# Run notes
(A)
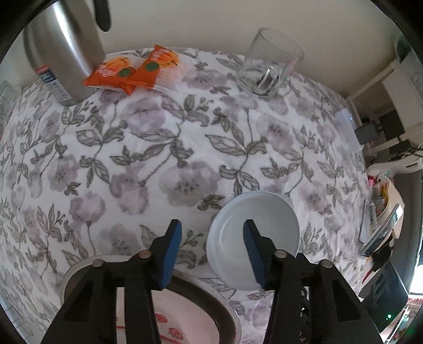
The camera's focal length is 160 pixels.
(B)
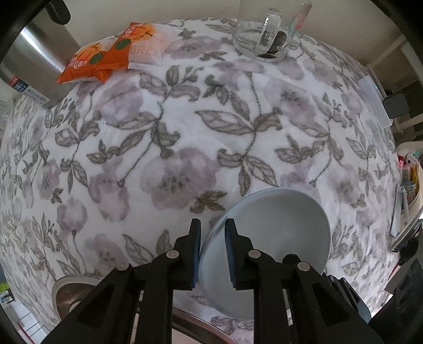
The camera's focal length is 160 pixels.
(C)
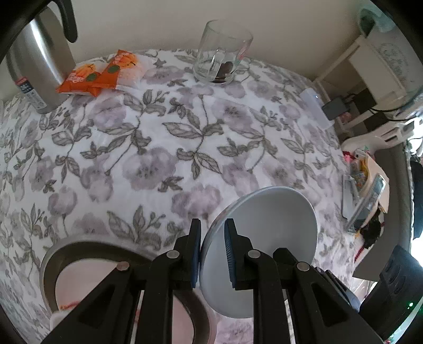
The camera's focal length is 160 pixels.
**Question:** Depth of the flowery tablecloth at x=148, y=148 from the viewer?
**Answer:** around 21.4 centimeters

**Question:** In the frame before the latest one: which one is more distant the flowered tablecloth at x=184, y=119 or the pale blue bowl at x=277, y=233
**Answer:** the flowered tablecloth

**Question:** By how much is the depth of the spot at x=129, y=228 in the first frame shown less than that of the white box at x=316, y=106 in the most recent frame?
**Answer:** 12.8 centimeters

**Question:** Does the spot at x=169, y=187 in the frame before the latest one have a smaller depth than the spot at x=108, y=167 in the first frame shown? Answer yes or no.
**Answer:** yes

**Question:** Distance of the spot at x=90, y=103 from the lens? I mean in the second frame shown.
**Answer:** around 15.5 centimeters

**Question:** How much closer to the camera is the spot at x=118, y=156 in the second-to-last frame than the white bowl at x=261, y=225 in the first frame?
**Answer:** 4.1 centimeters

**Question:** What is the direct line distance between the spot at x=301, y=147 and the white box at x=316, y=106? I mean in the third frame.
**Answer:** around 14.4 centimeters

